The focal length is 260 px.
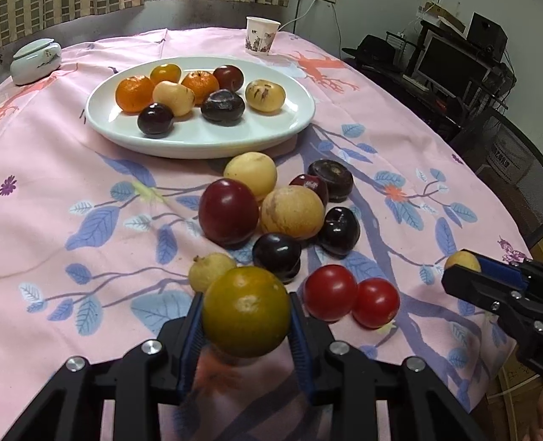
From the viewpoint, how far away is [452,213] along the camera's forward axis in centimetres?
24.4

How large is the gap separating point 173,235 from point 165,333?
0.09 m

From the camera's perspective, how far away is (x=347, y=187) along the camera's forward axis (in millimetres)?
214

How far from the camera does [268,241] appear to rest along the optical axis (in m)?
0.15

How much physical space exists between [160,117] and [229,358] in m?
0.21

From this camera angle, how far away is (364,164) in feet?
0.88

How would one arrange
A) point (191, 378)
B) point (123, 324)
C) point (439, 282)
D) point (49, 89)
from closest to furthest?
point (191, 378)
point (123, 324)
point (439, 282)
point (49, 89)

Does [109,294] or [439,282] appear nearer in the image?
[109,294]

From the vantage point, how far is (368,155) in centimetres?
28.2

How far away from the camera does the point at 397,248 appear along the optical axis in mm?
200

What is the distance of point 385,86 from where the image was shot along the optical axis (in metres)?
1.03

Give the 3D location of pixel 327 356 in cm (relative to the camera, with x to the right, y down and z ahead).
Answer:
(1.9, 4.3, 7.5)

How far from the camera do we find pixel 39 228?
14.0 cm

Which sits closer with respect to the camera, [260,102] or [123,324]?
[123,324]

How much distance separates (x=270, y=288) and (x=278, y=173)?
0.14 meters

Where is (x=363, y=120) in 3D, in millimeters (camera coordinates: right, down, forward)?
(130, -138, 329)

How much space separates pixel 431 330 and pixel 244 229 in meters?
0.14
